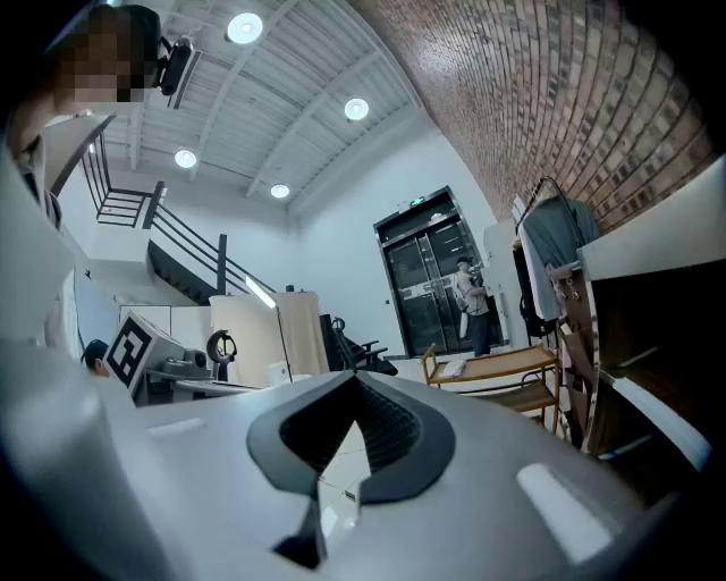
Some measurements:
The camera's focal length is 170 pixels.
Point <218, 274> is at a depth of 2.83 metres.
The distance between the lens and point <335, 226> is 4.93 metres.
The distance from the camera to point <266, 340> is 2.58 metres.
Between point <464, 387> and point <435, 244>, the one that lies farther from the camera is point <435, 244>.
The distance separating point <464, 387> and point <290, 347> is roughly 2.71 metres.
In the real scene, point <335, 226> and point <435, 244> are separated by 2.90 metres, point to point.
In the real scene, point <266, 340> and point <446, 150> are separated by 5.44 metres, point to point.
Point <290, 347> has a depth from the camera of 2.80 metres.
